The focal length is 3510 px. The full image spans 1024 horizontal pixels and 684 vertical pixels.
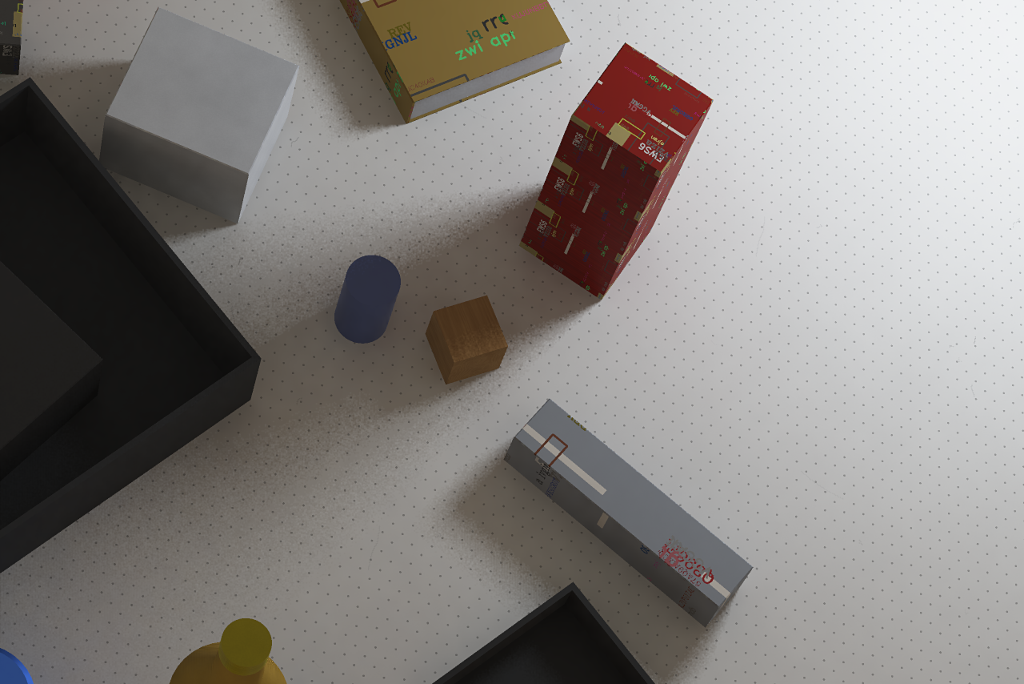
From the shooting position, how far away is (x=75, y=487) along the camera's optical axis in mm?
2321

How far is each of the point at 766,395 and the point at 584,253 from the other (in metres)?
0.169

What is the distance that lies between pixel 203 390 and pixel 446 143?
0.303m

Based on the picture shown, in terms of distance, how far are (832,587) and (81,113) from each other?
24.87 inches

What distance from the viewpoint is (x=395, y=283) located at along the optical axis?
2424 mm

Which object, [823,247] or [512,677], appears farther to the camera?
[823,247]

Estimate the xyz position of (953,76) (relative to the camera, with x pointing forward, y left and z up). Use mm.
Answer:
(2641, -332, 200)

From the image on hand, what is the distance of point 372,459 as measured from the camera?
8.015 feet

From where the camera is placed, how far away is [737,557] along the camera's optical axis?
2.412 m

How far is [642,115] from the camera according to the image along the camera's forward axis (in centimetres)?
234.3

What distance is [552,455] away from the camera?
2419 millimetres

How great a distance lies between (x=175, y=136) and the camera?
242.4cm

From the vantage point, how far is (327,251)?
8.200ft

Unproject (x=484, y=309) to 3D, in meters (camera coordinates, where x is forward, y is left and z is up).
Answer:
(2.457, 0.019, 0.023)

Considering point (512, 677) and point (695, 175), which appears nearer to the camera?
point (512, 677)

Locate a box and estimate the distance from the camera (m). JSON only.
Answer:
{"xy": [198, 114], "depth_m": 2.433}

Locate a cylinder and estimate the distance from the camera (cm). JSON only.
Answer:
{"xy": [367, 299], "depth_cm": 241.7}

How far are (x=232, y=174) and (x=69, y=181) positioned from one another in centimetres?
12.8
